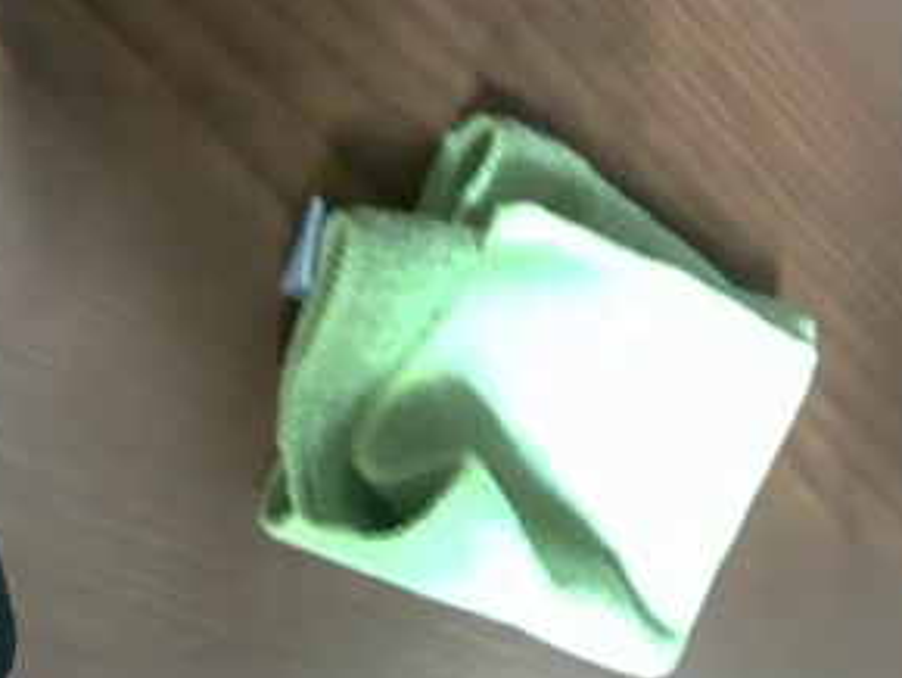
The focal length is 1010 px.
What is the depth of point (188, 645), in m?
0.25
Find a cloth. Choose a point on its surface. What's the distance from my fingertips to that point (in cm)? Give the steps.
Where the fingertips would meet: pixel (448, 592), depth: about 9.5 cm
Cloth: pixel (545, 390), depth: about 25.4 cm
Forward = object depth - fingertip depth = 25.4 - 9.5 = 15.9 cm
Right of the fingertips: about 2.3 cm
Down from the fingertips: about 0.5 cm
Straight-line distance = sqrt(forward^2 + right^2 + down^2) = sqrt(15.9^2 + 2.3^2 + 0.5^2) = 16.1 cm
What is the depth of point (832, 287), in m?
0.36
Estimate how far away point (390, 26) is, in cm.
24.7
